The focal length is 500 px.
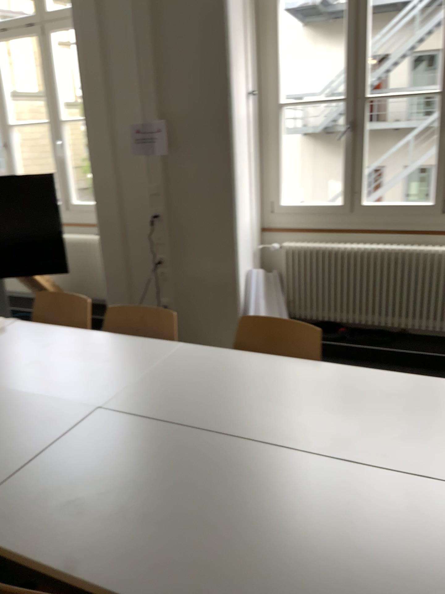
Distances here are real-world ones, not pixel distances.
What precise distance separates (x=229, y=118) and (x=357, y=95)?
0.90m

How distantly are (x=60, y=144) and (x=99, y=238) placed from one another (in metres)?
1.14

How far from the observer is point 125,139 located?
3.62 metres

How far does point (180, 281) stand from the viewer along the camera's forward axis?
3812 mm

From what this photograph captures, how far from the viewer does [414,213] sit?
3.58m

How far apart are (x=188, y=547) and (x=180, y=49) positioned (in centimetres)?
309

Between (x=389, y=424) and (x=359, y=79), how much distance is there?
269cm

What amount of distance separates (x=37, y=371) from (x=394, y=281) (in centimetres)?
258

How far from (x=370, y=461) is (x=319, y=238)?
264 cm

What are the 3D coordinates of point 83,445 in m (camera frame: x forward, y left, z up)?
(1.51, 0.42, -0.47)

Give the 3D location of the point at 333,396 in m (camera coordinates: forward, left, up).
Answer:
(1.71, -0.39, -0.36)

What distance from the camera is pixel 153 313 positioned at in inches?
98.8

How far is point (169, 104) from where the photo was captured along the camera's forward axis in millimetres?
3451

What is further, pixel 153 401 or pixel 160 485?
pixel 153 401

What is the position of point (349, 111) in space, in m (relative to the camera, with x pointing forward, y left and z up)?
(3.50, -0.90, 1.25)

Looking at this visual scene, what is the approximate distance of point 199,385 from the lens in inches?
73.0

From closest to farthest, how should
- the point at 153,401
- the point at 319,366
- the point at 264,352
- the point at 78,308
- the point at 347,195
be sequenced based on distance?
the point at 153,401, the point at 319,366, the point at 264,352, the point at 78,308, the point at 347,195

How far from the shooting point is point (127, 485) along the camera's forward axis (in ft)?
4.34

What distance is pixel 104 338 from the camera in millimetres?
2354

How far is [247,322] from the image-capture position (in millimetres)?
2336

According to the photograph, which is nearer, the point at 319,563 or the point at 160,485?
the point at 319,563

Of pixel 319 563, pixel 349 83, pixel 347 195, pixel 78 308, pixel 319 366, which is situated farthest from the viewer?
pixel 347 195

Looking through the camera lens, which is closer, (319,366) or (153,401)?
(153,401)
